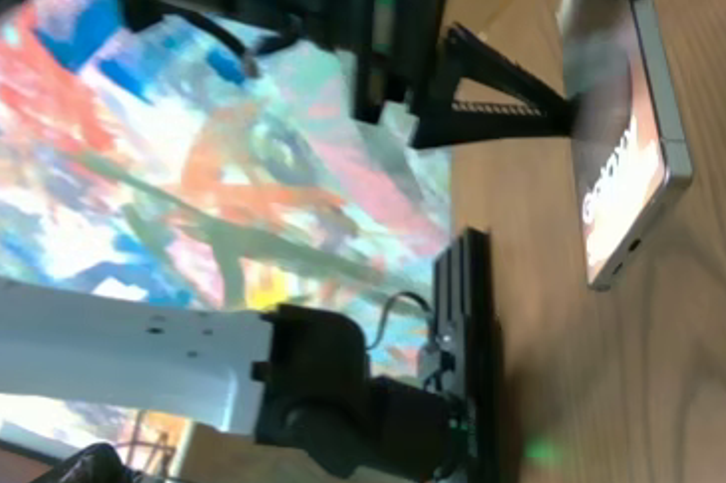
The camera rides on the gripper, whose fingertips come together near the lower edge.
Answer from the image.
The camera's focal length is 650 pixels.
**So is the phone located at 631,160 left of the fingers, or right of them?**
right

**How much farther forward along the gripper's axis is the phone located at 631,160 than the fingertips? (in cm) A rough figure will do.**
13

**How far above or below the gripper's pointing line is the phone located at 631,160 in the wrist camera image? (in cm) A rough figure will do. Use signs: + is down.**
-1

